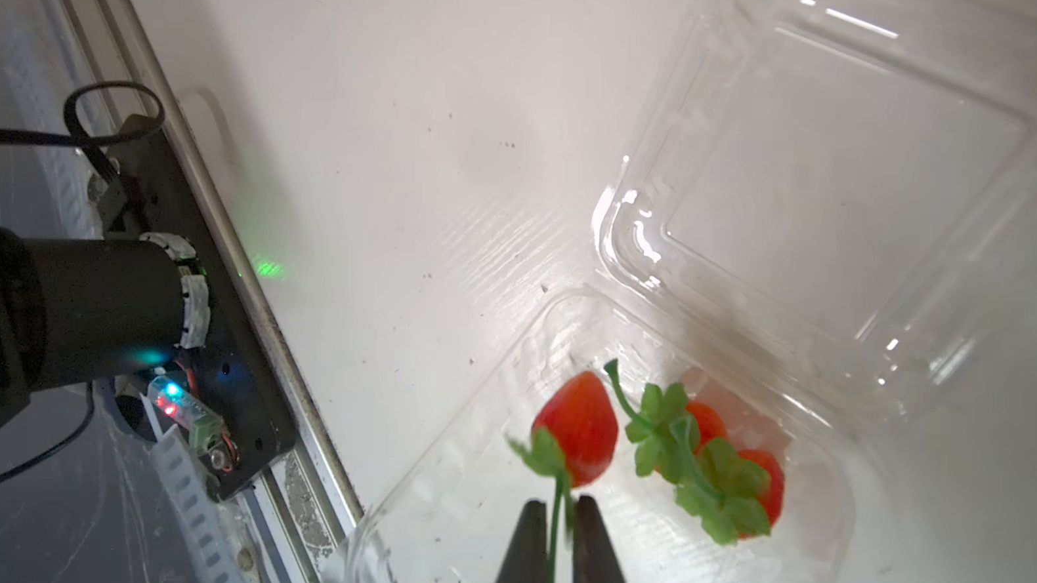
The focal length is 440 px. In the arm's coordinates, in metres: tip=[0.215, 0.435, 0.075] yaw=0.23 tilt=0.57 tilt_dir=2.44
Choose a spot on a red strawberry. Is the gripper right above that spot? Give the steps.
Red strawberry: at (579, 427)
Spot straight below the gripper: (611, 430)
Offset right in the image ≈ 0.003 m
Offset up in the image ≈ 0.016 m
Image right, in the arm's axes = (cos(yaw), sin(yaw)) = (cos(0.23), sin(0.23)) = (0.974, 0.228)
Image up, in the arm's axes = (-sin(yaw), cos(yaw)) = (-0.228, 0.974)
Move = offset right * image right + offset up * image up = 0.003 * (0.974, 0.228) + 0.016 * (-0.228, 0.974) = (-0.001, 0.016) m
Goal = tip + move = (0.215, 0.435) + (-0.001, 0.016) = (0.214, 0.451) m
Distance to move = sqrt((-0.001)^2 + 0.016^2) = 0.016 m
Lined up (within 0.02 m)? 0.016 < 0.02, so yes
